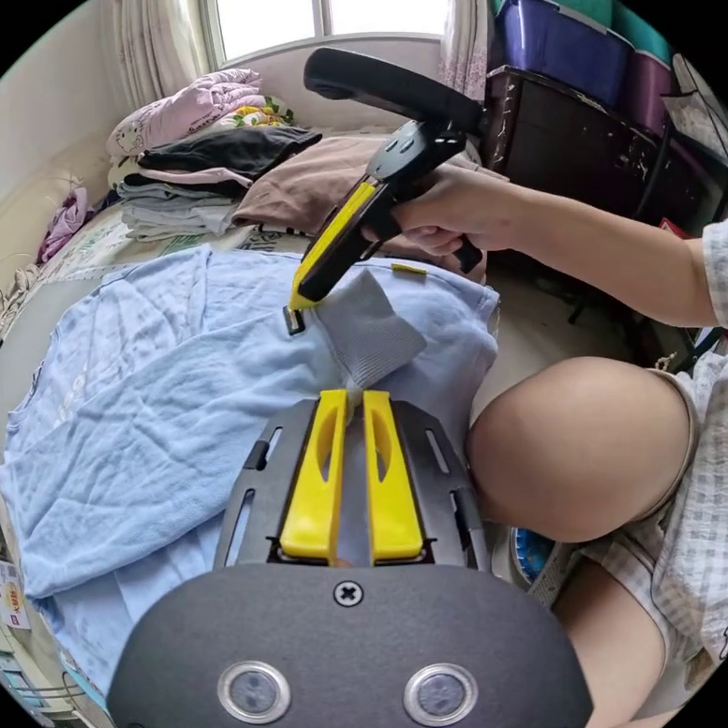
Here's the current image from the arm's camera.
**Question:** distance from camera to the spot at pixel column 424, row 304?
Options: 0.477 m | 0.273 m | 0.833 m
**Answer:** 0.273 m

**Question:** distance from camera to the spot at pixel column 438, row 518?
Options: 0.036 m | 0.063 m
**Answer:** 0.063 m

**Question:** distance from camera to the spot at pixel column 285, row 221?
Options: 0.394 m | 0.693 m
**Answer:** 0.394 m

